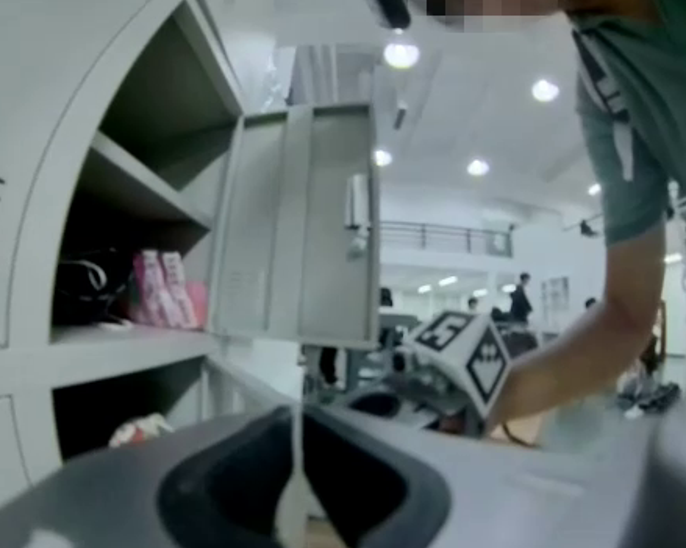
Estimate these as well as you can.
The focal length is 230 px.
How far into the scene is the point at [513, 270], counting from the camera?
It's about 630.7 cm away.

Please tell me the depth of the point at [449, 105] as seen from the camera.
420.5 cm or so.

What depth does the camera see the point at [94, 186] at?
19.6 cm, roughly.

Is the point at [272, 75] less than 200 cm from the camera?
Yep

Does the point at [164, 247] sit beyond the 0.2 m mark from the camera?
Yep

